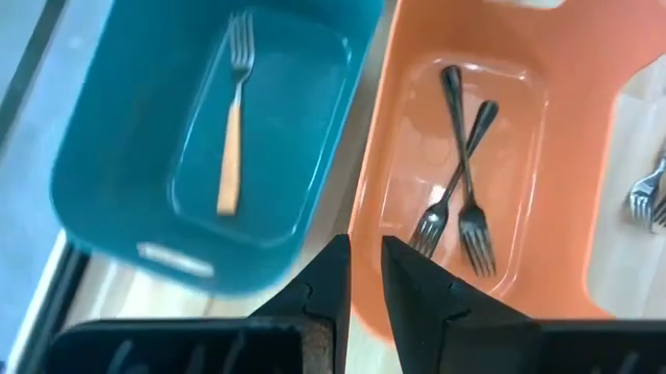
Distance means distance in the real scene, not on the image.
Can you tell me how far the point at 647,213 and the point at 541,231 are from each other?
0.112 m

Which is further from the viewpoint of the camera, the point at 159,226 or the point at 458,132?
the point at 458,132

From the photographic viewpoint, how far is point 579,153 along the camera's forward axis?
0.926ft

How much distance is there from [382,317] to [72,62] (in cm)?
156.2

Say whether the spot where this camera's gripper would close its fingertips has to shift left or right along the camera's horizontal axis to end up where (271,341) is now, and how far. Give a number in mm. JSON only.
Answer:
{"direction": "left", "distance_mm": 17}

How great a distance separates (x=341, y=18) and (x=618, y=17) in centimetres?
21.7

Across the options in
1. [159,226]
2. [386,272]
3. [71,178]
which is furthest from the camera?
[159,226]

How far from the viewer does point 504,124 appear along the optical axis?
33.3 centimetres

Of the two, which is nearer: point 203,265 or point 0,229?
point 203,265

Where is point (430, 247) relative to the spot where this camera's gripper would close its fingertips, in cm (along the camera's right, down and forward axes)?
(8.1, 3.7, 21.7)

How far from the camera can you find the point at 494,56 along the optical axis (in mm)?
328

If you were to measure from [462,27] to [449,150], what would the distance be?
0.112 m

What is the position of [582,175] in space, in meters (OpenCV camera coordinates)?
(0.203, -0.013, 0.275)

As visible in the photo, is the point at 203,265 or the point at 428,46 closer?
the point at 203,265

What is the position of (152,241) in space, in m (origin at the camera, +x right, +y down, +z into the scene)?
(-0.149, 0.042, 0.272)

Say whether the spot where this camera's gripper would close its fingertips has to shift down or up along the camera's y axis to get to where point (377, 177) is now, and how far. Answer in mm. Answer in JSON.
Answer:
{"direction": "up", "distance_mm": 32}

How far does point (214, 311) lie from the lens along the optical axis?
0.338 m

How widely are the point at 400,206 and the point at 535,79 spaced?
18.3 centimetres

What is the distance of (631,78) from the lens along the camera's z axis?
25.0 centimetres

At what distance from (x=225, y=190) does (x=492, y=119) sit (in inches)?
10.81

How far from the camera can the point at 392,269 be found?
0.090m

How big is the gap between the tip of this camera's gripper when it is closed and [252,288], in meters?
0.139

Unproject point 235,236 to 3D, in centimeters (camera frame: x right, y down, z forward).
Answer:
(-9.9, 4.6, 33.4)

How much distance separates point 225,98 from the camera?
348 millimetres

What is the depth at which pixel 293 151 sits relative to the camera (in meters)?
0.343

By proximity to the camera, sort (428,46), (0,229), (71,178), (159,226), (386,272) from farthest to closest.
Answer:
(0,229) > (428,46) > (159,226) > (71,178) > (386,272)

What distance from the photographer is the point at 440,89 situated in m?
0.340
